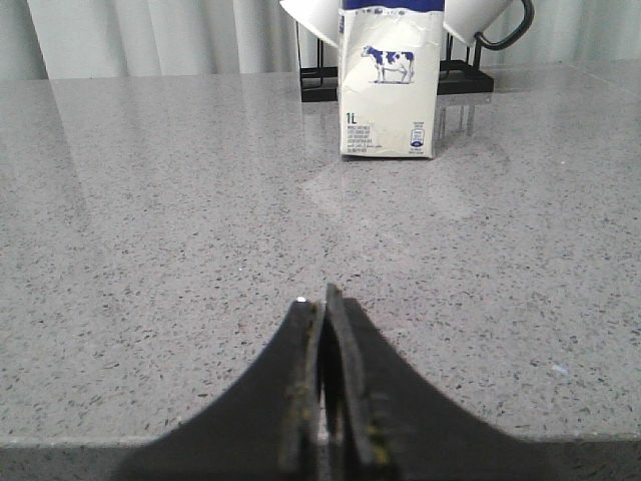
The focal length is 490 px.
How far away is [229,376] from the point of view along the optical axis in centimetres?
19.7

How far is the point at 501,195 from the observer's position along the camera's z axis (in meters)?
0.33

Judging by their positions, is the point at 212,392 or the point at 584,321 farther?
the point at 584,321

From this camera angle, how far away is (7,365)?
0.680ft

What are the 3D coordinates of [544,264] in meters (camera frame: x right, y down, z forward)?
(0.116, 0.023, 0.258)

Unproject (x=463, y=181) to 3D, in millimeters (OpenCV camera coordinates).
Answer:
(102, -28, 355)

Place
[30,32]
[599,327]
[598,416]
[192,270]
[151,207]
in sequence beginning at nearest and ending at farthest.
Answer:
[598,416] → [599,327] → [192,270] → [151,207] → [30,32]

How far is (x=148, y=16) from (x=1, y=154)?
0.35 meters

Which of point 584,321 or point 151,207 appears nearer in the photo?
point 584,321

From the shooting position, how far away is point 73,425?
0.588 feet

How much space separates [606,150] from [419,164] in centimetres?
15.2

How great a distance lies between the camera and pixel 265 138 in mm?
460

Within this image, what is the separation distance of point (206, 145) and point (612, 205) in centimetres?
32.1

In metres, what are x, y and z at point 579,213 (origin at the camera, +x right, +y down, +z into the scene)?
(0.159, -0.004, 0.306)

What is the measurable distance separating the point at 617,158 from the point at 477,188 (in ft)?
0.42

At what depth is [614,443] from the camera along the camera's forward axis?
167 mm

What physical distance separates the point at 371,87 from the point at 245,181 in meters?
0.12

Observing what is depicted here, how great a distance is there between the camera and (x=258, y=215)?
31.9cm

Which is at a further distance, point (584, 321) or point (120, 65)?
point (120, 65)

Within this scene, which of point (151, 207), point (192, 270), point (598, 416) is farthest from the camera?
point (151, 207)

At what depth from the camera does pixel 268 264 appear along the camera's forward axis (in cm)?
26.8

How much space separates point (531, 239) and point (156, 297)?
205 millimetres

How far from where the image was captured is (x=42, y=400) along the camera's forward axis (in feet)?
0.62
